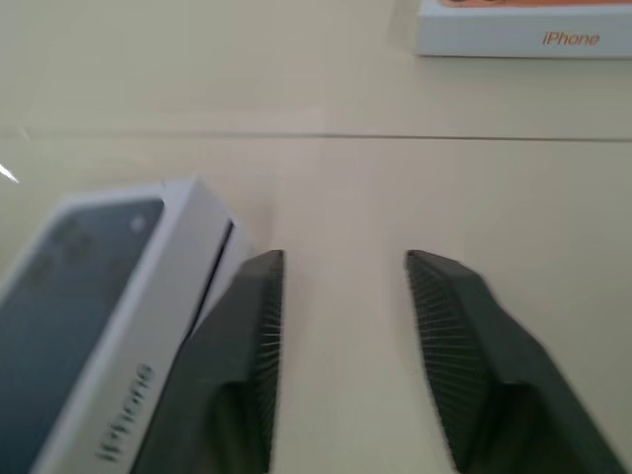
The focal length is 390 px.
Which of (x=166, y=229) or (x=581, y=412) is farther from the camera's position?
(x=166, y=229)

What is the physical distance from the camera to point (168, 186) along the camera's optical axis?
15.9cm

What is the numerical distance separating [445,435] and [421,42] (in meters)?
0.259

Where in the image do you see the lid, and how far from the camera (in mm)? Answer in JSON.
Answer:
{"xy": [110, 295], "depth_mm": 130}

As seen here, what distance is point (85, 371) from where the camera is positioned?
111 mm

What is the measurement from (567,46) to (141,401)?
28.4 centimetres

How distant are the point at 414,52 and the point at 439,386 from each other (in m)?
0.249

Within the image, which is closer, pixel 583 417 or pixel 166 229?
pixel 583 417

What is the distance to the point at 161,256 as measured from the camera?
0.443 feet

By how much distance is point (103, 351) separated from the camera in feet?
0.373

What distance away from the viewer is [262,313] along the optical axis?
6.7cm

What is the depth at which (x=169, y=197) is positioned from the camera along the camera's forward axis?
0.154 metres

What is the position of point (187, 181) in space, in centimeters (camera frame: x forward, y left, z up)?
(15.6, 5.0, 2.2)

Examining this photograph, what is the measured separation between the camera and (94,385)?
10.7cm

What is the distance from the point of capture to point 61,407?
0.351ft

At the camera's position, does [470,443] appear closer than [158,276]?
Yes

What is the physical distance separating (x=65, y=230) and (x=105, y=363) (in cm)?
8.2

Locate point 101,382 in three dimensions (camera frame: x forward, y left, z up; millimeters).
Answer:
(108, 59, -41)
